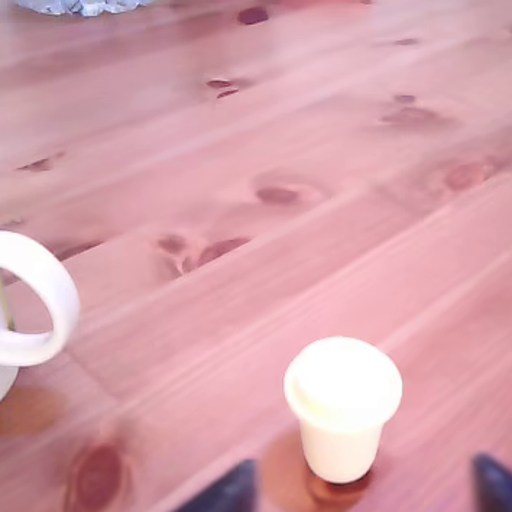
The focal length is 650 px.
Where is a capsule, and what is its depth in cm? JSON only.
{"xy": [343, 408], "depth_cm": 19.3}
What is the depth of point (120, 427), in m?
0.236
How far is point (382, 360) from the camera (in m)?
0.210
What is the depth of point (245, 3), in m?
0.580
